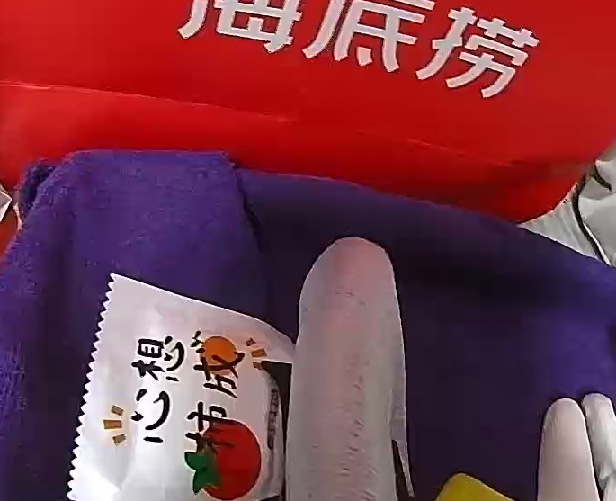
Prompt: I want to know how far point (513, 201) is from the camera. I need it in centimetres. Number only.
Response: 20.7

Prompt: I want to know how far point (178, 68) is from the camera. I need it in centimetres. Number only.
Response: 14.6

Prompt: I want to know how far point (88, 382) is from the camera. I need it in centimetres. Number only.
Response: 13.8

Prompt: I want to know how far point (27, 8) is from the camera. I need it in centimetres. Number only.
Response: 12.4

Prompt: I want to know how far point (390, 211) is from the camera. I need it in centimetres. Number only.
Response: 18.2

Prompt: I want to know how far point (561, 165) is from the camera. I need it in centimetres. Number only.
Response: 19.0

